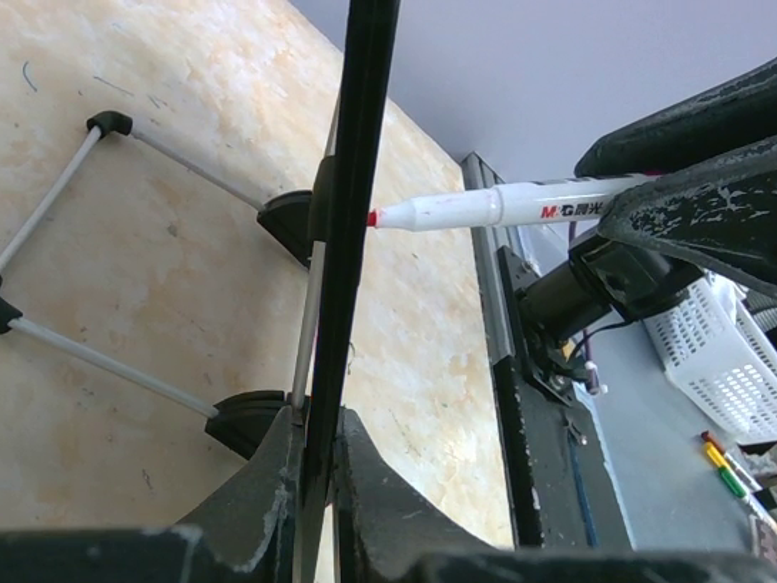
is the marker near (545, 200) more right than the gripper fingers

yes

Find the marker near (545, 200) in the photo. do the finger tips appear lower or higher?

lower

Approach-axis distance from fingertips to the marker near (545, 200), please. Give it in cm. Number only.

3.7

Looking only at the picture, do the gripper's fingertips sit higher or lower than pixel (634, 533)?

higher

